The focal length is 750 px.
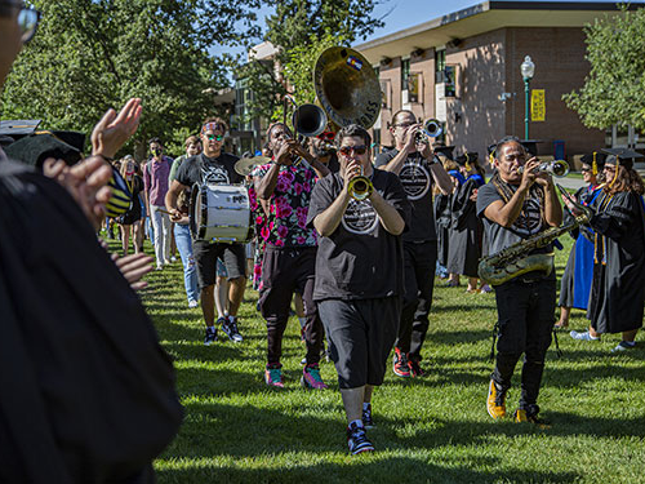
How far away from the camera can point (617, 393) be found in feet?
21.6

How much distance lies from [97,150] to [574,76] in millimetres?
41089

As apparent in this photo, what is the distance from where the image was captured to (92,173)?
1749 millimetres

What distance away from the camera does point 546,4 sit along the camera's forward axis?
1418 inches

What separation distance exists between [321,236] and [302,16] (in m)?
30.1

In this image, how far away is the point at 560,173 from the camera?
5.65 metres

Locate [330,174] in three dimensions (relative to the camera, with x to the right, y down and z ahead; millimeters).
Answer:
(61, -493, 5524)

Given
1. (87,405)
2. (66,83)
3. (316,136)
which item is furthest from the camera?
(66,83)

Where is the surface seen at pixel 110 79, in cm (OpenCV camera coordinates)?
(-1093, -837, 3864)

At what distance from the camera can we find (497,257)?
18.5 feet

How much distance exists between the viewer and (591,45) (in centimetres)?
3656

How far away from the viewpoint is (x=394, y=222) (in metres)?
5.18

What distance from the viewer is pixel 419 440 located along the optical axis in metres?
5.44

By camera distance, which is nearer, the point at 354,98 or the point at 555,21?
the point at 354,98

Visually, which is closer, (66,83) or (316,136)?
(316,136)

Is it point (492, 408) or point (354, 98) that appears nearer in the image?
point (492, 408)

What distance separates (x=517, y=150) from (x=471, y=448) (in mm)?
2262

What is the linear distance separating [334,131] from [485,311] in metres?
4.19

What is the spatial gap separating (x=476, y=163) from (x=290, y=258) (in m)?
6.16

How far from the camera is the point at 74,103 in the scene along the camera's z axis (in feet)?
125

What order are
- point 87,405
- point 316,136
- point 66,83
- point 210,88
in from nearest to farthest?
point 87,405 → point 316,136 → point 66,83 → point 210,88

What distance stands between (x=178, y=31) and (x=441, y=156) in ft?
93.9

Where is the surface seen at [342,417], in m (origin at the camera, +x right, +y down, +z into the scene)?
(0.16, 1.38, 5.90)
